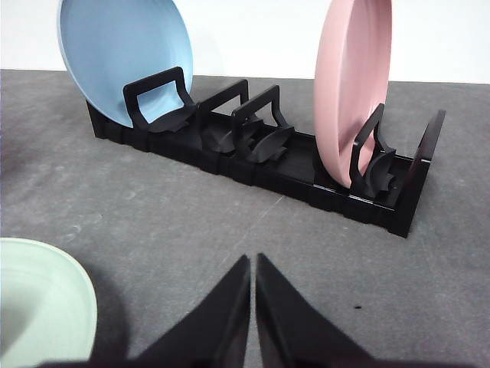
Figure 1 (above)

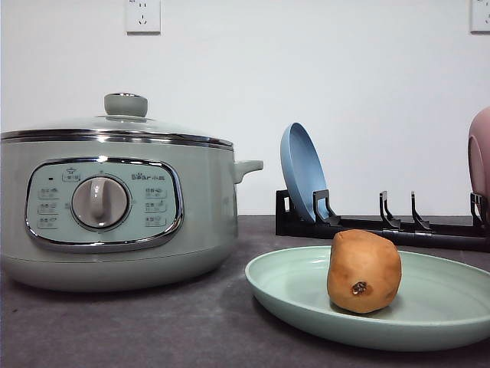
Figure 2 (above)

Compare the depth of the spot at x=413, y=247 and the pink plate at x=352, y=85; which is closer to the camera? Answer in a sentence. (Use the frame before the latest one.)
The spot at x=413, y=247 is closer to the camera.

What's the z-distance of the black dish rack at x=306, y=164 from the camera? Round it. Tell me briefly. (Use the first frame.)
40cm, roughly.

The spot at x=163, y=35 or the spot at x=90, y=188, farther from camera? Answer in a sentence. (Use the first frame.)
The spot at x=163, y=35 is further away.

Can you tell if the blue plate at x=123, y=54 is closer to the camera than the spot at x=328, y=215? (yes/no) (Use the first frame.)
no

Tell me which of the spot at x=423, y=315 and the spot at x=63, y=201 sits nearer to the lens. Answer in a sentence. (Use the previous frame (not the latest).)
The spot at x=423, y=315 is the nearer one.

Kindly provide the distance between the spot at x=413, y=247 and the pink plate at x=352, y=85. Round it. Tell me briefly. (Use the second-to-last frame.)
Around 17cm.

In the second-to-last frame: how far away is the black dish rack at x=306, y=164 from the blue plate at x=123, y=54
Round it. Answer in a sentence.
It's about 27cm.

